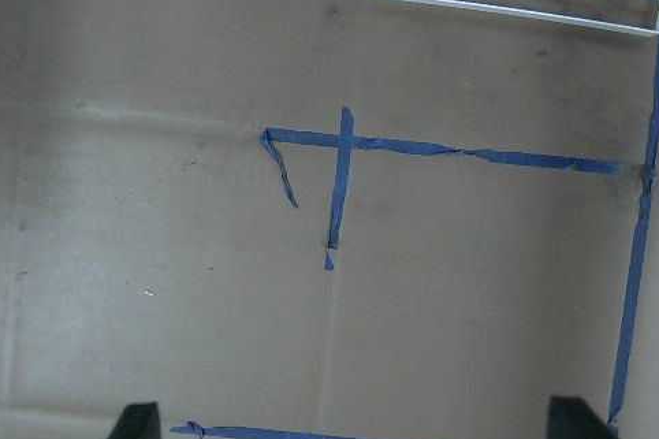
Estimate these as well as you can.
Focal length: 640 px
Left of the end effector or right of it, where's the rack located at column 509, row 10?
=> right
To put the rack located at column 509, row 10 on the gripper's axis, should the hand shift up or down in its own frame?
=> up
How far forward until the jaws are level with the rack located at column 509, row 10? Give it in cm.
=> about 34.3 cm
